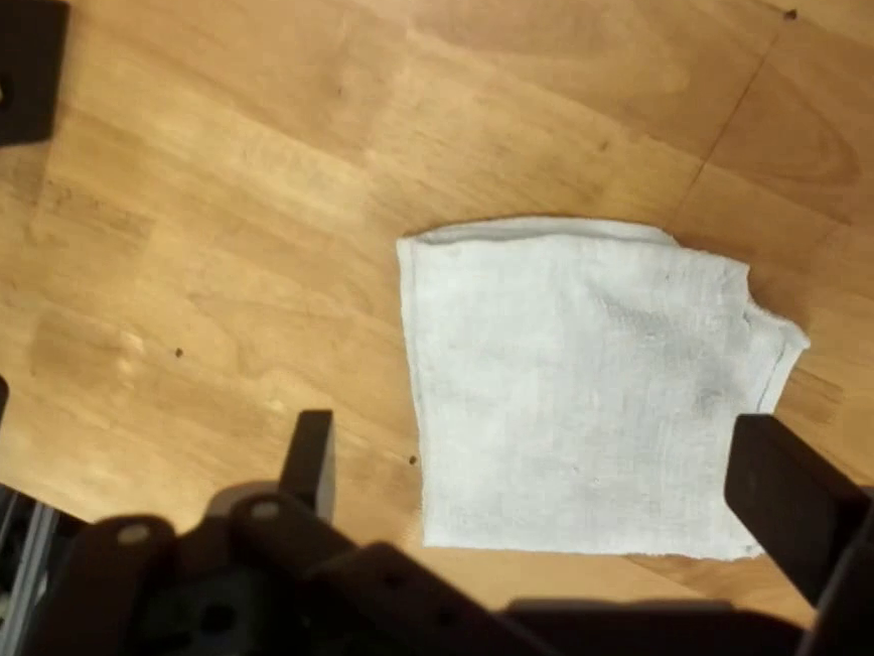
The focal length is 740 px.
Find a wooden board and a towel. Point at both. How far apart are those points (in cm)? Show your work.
Wooden board: pixel (322, 111), depth ~ 40.0 cm
Towel: pixel (595, 348), depth ~ 41.1 cm
Offset in the image plane ~ 19.8 cm
Depth offset = 41.1 - 40.0 = 1.1 cm
Straight-line distance = sqrt(offset in the image plane**2 + depth offset**2) = sqrt(19.8**2 + 1.1**2) = 19.8 cm
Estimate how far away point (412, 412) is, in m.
0.452
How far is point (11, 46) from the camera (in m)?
0.362
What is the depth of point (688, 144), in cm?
38.1
